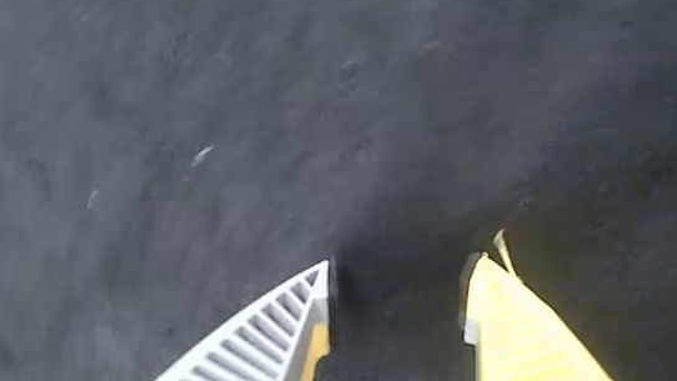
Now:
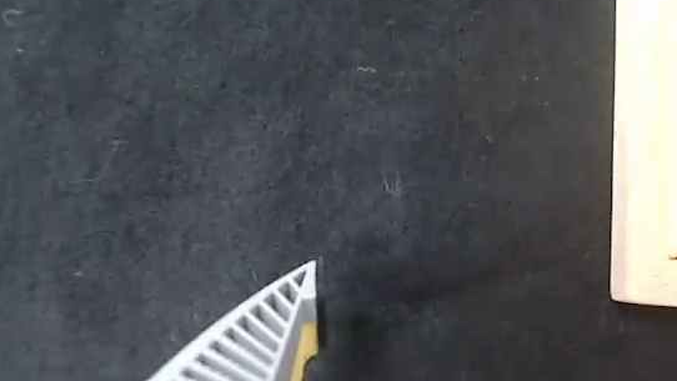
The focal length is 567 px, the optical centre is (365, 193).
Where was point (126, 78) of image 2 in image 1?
[534, 117]
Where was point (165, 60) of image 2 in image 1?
[590, 106]
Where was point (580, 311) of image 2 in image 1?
out of view
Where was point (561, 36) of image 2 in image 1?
out of view
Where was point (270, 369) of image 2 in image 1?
on the gripper
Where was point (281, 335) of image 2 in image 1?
on the gripper
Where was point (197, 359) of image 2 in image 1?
on the gripper
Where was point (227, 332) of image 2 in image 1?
on the gripper
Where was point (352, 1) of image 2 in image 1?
out of view
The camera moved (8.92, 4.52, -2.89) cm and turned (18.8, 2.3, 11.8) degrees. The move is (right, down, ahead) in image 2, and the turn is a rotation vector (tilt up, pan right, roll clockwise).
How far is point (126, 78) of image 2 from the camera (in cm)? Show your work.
Match in image 1: (534, 117)
Lens distortion: small
With the camera's turn undone = (534, 117) rotated by (-18.8, -2.3, -11.8) degrees = (510, 273)
Disparity in x = 510 − 126 = 384 px
Pixels from centre = 510 − 365 = 145 px
Depth = (focal length × move right − pixels from centre × move ahead) ÷ disparity = (567 × 8.92 − 145 × (-2.89)) ÷ 384 = (5057.64 − (-419.05)) ÷ 384 = 5476.69 ÷ 384 = 14.3 cm
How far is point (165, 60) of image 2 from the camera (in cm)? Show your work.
Match in image 1: (590, 106)
Lens distortion: small
With the camera's turn undone = (590, 106) rotated by (-18.8, -2.3, -11.8) degrees = (559, 251)
Disparity in x = 559 − 165 = 394 px
Pixels from centre = 559 − 365 = 194 px
Depth = (focal length × move right − pixels from centre × move ahead) ÷ disparity = (567 × 8.92 − 194 × (-2.89)) ÷ 394 = (5057.64 − (-560.66)) ÷ 394 = 5618.3 ÷ 394 = 14.3 cm
